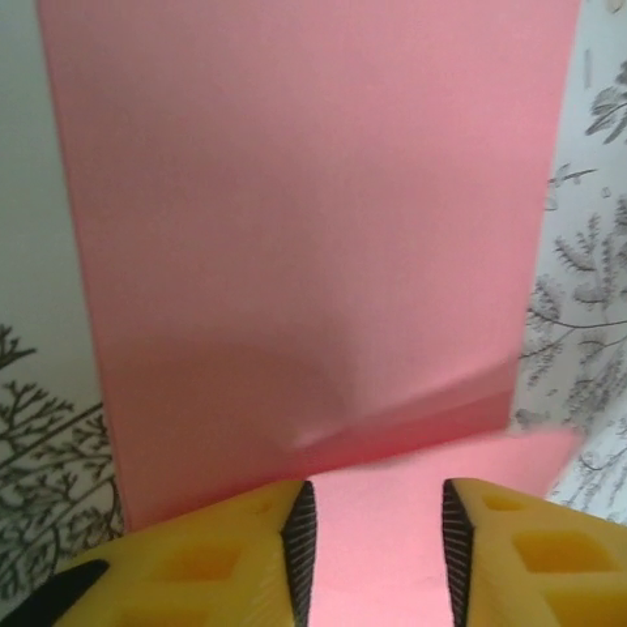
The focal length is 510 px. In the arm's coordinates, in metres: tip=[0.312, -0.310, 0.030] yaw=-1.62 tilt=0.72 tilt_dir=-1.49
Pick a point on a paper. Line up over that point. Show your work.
Paper: pixel (312, 235)
Where the gripper would land: (331, 463)
Offset right in the image: about -0.002 m
Offset up in the image: about 0.048 m
Image right, in the arm's axes = (cos(yaw), sin(yaw)) = (cos(-1.62), sin(-1.62)) = (-0.049, -0.999)
Image up, in the arm's axes = (-sin(yaw), cos(yaw)) = (0.999, -0.049)
Move = offset right * image right + offset up * image up = -0.002 * (-0.049, -0.999) + 0.048 * (0.999, -0.049) = (0.048, 0.000) m
Goal = tip + move = (0.312, -0.310) + (0.048, 0.000) = (0.360, -0.310) m
Distance to move = sqrt(0.048^2 + 0.000^2) = 0.048 m
Lined up before moving (within 0.02 m)? 0.048 >= 0.02, so no
